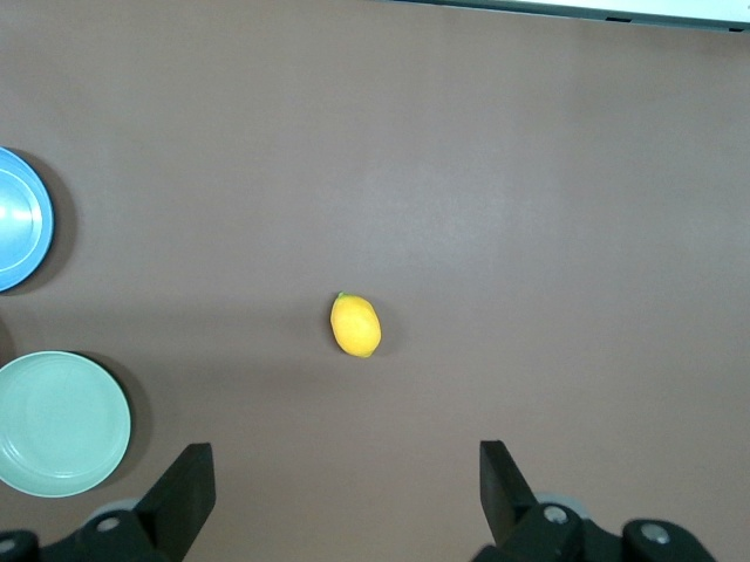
Determine if the end effector, advanced 20 cm along its pointing direction, would still be short of the lemon at x=354, y=324.
Yep.
